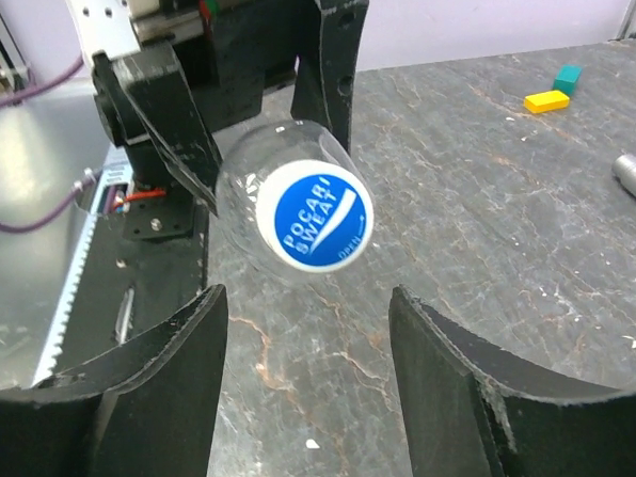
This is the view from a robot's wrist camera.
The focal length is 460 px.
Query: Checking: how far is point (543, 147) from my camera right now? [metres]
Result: 0.54m
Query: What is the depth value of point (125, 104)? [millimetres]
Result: 396mm
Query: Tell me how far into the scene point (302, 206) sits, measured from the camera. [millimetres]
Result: 116mm
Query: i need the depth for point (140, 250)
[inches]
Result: 18in
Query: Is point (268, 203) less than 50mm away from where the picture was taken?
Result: Nope
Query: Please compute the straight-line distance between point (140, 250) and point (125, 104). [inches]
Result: 5in
